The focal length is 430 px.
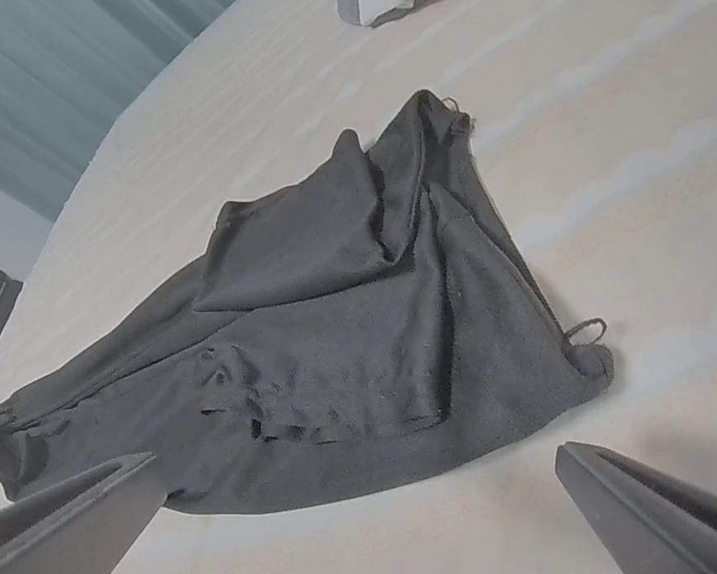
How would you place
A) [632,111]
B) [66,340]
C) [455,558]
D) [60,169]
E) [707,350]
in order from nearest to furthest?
[707,350]
[455,558]
[632,111]
[66,340]
[60,169]

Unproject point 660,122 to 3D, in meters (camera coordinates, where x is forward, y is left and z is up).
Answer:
(0.160, -0.137, 0.071)

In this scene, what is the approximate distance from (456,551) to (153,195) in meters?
0.585

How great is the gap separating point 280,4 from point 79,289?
2.068 ft

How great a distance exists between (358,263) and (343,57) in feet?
0.923

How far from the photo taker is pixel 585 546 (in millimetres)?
120

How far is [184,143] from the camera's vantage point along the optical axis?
0.605m

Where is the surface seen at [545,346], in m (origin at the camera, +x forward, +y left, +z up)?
(0.144, -0.065, -0.022)

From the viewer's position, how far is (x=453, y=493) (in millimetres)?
155

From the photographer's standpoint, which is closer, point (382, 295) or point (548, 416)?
point (548, 416)

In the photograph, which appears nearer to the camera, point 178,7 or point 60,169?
point 178,7

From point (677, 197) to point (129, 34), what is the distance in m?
1.969

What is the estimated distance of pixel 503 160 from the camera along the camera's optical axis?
21.1cm

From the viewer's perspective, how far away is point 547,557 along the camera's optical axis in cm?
12.6

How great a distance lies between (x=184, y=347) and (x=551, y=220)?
0.839 ft

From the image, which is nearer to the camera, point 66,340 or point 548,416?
point 548,416

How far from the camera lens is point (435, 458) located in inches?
6.17

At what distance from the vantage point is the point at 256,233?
0.943 ft

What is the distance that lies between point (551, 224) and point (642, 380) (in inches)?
3.03

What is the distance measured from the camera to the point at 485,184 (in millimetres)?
211

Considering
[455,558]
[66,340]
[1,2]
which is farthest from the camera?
[1,2]

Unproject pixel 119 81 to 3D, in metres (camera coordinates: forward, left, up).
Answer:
(1.633, 1.078, 0.900)

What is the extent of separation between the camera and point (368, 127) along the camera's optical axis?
0.991 ft
